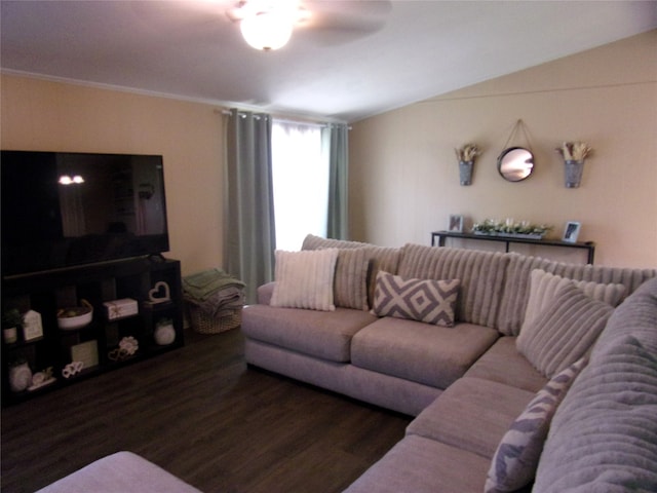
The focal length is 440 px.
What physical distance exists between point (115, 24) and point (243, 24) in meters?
0.69

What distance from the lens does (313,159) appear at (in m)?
5.09

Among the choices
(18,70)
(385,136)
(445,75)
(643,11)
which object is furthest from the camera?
(385,136)

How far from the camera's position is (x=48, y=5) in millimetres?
2035

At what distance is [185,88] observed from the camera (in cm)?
351

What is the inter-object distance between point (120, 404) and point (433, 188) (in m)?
3.96

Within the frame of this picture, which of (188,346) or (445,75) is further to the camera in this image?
(445,75)

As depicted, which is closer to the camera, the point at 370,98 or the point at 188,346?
the point at 188,346

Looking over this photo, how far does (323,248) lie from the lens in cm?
340

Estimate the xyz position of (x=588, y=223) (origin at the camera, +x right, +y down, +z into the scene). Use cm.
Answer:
(258, -23, 432)

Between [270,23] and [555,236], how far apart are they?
365 centimetres

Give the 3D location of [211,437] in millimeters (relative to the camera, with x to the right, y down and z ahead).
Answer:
(-608, 993, 2271)

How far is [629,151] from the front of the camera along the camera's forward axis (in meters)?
4.09

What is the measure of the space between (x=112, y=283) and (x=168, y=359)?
72 centimetres

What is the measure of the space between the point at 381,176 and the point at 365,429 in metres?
3.81

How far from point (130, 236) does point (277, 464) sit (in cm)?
201

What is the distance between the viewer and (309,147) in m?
5.01

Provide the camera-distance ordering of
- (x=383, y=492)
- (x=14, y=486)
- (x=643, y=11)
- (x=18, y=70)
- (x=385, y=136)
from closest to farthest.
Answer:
1. (x=383, y=492)
2. (x=14, y=486)
3. (x=18, y=70)
4. (x=643, y=11)
5. (x=385, y=136)

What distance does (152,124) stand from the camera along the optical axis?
11.6 ft

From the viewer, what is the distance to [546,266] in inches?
97.9

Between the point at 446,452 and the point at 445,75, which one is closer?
the point at 446,452

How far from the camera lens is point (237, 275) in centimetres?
419

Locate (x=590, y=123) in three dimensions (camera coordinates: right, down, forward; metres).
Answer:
(2.55, -1.19, 4.23)
